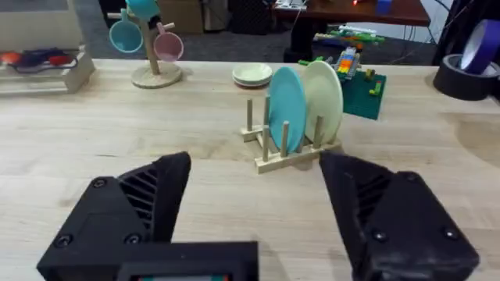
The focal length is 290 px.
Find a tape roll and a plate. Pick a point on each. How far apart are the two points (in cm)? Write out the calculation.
Tape roll: at (466, 86), depth ≈ 50.3 cm
Plate: at (287, 101), depth ≈ 37.0 cm
Gap in the image plane ≈ 33.4 cm
Depth gap = 50.3 - 37.0 = 13.3 cm
Total distance = sqrt(gap in the image plane^2 + depth gap^2) = sqrt(33.4^2 + 13.3^2) = 36.0 cm
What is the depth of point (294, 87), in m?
0.350
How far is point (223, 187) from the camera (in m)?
0.366
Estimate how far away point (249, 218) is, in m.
0.331
